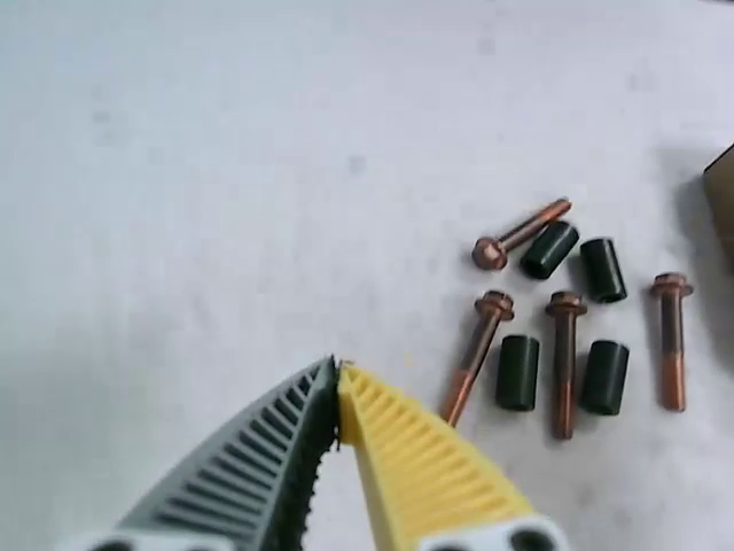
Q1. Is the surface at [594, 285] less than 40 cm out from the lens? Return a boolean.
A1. True

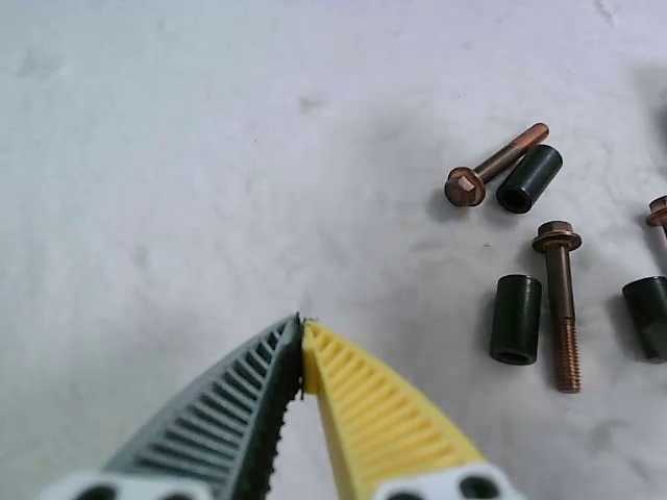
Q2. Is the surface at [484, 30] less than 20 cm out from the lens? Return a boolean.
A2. False

